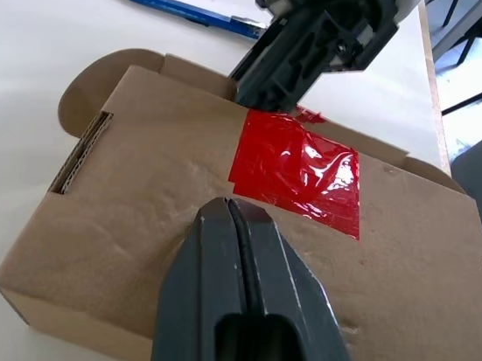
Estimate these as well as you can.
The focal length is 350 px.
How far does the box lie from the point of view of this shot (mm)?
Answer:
85
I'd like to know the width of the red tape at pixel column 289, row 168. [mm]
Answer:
47
